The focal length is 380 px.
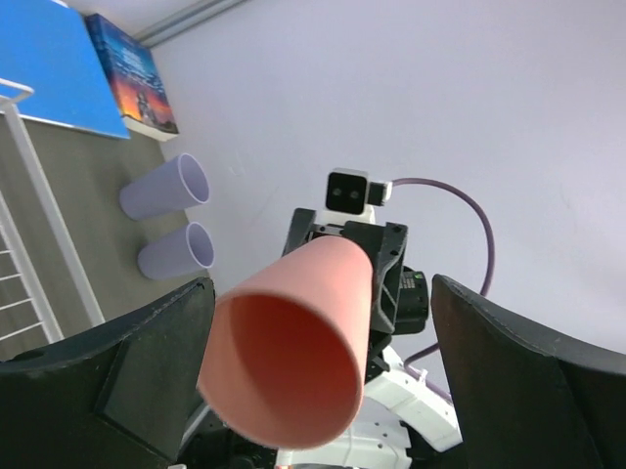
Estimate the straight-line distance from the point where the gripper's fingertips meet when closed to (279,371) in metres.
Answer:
0.108

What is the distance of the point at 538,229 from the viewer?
75.2cm

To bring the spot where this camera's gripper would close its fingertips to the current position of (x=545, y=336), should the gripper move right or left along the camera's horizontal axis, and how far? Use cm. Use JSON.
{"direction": "right", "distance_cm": 5.0}

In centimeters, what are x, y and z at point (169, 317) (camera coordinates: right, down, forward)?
(-4.2, 2.3, 10.7)

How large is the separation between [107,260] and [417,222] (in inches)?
22.30

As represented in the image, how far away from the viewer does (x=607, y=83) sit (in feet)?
2.309

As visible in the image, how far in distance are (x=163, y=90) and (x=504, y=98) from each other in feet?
2.326

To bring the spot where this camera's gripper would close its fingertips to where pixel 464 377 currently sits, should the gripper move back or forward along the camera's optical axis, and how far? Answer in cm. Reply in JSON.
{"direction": "back", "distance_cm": 3.9}

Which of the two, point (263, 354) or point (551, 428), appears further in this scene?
point (263, 354)

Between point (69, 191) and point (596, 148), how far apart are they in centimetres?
90.3

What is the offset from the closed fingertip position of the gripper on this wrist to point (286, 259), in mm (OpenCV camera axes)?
(-21, -4, 92)

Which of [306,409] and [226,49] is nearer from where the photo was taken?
[306,409]

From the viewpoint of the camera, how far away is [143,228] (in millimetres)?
659

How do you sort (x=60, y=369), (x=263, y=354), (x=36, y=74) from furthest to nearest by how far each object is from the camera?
(x=36, y=74), (x=263, y=354), (x=60, y=369)

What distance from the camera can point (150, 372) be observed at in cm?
9.5

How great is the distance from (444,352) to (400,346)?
71.2 cm

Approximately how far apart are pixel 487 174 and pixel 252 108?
1.649ft

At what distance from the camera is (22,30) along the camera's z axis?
53.0 cm

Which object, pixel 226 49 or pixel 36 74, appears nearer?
pixel 36 74

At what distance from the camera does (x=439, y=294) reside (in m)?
0.134

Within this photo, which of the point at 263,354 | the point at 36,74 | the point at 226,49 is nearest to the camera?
the point at 263,354

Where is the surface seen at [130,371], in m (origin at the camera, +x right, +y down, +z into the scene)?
(-0.043, 0.031, 0.086)

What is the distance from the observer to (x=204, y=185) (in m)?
0.658

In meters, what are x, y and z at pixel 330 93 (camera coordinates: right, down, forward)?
(0.025, -0.293, 0.787)

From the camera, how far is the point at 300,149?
2.653ft

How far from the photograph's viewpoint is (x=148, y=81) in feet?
2.571

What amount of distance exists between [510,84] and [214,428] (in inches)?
32.19
